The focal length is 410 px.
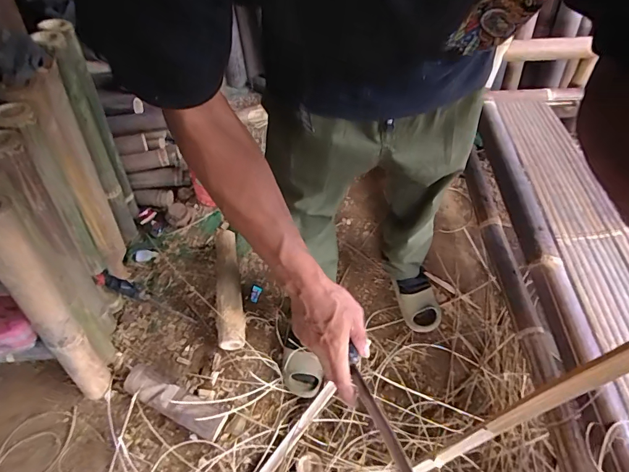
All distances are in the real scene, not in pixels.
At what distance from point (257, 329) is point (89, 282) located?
1.475 feet

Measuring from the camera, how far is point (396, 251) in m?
1.033

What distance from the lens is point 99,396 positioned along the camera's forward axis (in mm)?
1039

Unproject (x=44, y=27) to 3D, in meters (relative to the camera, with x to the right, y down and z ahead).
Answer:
(-0.637, -0.492, 0.968)

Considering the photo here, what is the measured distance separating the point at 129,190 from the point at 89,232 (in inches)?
11.55

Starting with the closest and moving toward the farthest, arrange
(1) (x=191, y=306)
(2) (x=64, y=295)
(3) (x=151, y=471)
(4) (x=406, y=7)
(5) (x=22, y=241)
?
(4) (x=406, y=7) < (5) (x=22, y=241) < (2) (x=64, y=295) < (3) (x=151, y=471) < (1) (x=191, y=306)

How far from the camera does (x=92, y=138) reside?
1.090 metres

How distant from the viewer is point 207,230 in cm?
136.9

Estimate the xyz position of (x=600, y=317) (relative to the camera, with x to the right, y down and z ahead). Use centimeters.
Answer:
(59.3, 17.0, 85.2)

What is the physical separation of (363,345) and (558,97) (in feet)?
4.048

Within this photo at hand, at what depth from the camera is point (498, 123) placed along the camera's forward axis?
1.155 m

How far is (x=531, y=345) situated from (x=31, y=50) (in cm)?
130.8

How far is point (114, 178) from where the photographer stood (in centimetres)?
120.6

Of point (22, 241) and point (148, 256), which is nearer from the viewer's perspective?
point (22, 241)

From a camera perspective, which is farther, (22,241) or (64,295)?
(64,295)

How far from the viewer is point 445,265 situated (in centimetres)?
130.0

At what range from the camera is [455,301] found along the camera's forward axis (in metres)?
1.216

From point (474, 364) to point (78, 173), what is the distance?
113.2 centimetres

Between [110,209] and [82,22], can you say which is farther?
[110,209]

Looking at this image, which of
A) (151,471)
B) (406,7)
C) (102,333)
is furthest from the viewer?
(102,333)

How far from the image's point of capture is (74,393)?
105.9 cm

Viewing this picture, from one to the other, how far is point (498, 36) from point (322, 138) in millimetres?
318

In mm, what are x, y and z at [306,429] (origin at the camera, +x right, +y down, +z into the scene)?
(-21, 477, 1012)
